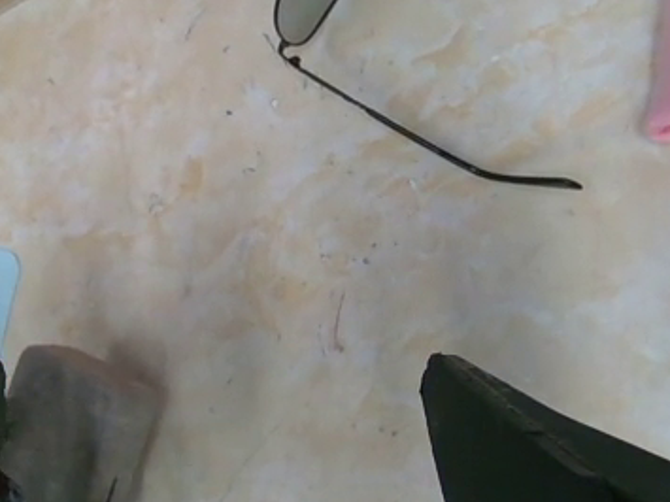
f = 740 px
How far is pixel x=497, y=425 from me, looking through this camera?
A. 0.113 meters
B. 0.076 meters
A. 0.113 meters
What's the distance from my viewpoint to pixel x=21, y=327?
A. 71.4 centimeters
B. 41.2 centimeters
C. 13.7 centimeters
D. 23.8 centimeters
B. 41.2 centimeters
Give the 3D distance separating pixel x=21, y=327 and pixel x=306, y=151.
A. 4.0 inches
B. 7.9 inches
B. 7.9 inches
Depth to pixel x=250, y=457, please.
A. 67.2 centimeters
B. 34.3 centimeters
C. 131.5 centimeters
B. 34.3 centimeters
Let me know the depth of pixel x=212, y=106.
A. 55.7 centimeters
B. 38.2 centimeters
B. 38.2 centimeters
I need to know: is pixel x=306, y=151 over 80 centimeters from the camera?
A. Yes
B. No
B. No
